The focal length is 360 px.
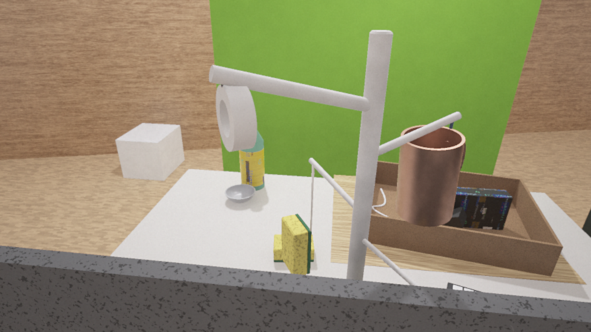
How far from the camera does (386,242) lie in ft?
2.622

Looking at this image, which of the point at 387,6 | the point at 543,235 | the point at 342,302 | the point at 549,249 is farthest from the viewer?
the point at 387,6

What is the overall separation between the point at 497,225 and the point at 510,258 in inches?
5.23

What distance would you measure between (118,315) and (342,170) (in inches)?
48.31

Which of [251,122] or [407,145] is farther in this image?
[407,145]

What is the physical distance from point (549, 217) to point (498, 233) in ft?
0.632

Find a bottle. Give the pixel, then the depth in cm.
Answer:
(253, 165), 99.1 cm

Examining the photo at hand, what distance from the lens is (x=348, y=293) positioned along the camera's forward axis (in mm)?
274

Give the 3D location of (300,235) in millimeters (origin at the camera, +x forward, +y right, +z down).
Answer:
(557, 8, 109)

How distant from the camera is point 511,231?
85.6 centimetres

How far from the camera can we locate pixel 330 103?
0.332m

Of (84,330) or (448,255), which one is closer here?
(84,330)

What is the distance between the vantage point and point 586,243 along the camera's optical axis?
0.824 meters

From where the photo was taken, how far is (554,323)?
0.841 feet

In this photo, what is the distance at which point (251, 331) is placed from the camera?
0.299m

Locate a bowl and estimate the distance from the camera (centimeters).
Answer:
(240, 193), 100.3 centimeters

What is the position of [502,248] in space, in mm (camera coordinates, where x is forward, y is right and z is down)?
(726, 422, 167)

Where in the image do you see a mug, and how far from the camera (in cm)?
[429,176], 39.1 cm

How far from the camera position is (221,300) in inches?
11.35

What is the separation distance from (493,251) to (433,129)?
1.550 ft
